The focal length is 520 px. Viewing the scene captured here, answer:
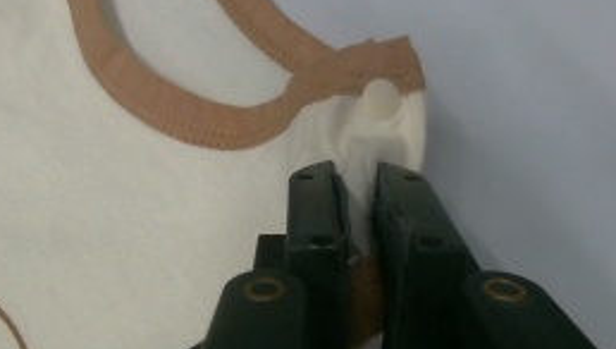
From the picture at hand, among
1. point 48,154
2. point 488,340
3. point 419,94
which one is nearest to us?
point 488,340

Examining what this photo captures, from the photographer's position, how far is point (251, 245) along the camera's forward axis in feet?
0.359

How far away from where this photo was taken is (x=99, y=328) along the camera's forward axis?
0.119m

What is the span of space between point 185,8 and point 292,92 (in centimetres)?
5.1

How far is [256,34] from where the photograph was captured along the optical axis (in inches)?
5.76

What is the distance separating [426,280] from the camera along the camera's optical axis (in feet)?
0.248

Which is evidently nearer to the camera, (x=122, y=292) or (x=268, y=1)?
(x=122, y=292)

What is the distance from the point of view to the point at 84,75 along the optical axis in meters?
0.144

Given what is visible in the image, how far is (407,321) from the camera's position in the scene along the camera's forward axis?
77 millimetres

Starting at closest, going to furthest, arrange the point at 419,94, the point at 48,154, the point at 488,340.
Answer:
the point at 488,340 → the point at 419,94 → the point at 48,154

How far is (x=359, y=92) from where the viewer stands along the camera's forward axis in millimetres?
114

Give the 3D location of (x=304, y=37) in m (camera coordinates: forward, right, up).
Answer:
(0.144, -0.001, 0.038)

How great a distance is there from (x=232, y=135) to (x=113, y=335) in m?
0.054

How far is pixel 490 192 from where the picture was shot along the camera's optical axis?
128 millimetres

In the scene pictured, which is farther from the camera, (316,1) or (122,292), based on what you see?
(316,1)

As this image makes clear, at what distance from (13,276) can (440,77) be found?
0.119 m

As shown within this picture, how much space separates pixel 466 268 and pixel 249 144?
6.0cm

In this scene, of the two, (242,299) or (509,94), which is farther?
(509,94)

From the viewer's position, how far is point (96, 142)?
0.447ft

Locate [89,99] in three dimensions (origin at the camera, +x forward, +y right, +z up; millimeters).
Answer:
(141, -60, 21)

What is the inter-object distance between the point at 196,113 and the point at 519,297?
9.5cm

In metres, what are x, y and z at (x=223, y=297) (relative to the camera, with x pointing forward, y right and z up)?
(0.071, -0.012, -0.017)

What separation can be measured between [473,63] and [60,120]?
0.112m
